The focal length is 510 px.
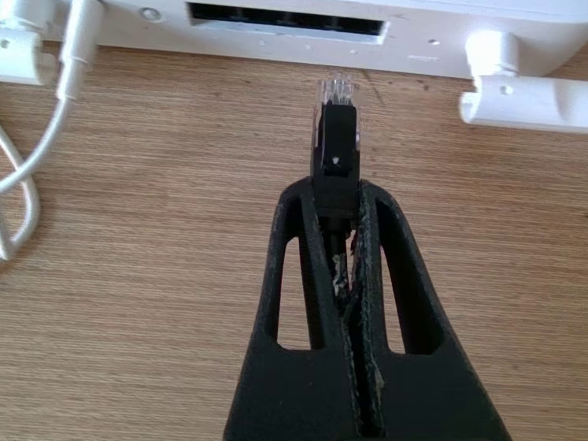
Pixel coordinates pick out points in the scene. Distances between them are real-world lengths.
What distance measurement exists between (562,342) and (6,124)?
0.197 metres

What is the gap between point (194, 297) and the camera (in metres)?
0.160

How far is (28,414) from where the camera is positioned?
150 millimetres

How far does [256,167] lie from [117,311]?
0.210 feet

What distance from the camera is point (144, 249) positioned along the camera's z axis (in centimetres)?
16.3

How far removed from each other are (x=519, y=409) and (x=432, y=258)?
5.3cm

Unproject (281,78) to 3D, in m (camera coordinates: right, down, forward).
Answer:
(-0.005, -0.050, 0.180)

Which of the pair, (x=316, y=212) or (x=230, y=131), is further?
(x=230, y=131)

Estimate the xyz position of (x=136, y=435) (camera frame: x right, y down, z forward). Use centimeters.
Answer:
(-4.6, 6.4, 14.9)

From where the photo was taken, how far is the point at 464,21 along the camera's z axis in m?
0.151

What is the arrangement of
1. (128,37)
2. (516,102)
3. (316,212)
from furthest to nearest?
(128,37) → (516,102) → (316,212)

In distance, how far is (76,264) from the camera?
161mm

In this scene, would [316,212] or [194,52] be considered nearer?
[316,212]

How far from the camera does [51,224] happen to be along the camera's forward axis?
0.164 metres

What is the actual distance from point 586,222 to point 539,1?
0.075 m

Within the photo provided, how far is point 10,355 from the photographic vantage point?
0.153m

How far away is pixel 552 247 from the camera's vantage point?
0.559ft
